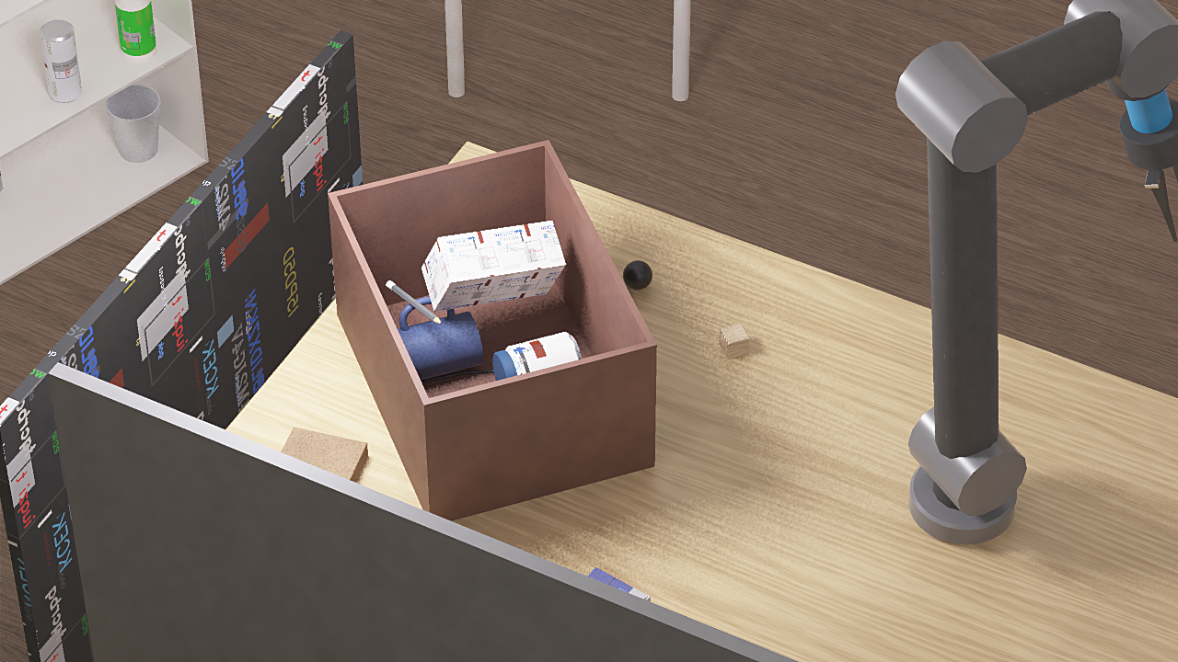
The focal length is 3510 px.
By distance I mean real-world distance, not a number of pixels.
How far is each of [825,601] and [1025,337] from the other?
4.427 ft

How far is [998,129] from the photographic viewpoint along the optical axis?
3865 mm

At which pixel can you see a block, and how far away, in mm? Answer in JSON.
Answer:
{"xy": [733, 341], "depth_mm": 4577}

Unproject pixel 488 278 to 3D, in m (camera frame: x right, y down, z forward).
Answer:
(-0.128, -0.067, 4.465)

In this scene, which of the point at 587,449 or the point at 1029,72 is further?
the point at 587,449

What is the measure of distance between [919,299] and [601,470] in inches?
51.47

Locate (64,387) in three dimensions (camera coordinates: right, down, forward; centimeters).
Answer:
(-60.5, 6.5, 405.3)

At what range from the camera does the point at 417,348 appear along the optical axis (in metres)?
4.516

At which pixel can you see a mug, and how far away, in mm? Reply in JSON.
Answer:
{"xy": [441, 342], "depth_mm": 4523}

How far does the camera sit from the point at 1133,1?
400.6cm

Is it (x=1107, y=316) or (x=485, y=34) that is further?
(x=485, y=34)

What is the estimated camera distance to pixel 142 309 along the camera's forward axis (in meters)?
4.597

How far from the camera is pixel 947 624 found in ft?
14.026

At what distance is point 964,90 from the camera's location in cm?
384.4

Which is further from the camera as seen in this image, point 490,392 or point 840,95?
point 840,95

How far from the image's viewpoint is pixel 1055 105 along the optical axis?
233.91 inches

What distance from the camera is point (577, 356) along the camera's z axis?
4491 mm

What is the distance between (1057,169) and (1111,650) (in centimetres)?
171.8

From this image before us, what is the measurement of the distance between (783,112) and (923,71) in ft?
6.739
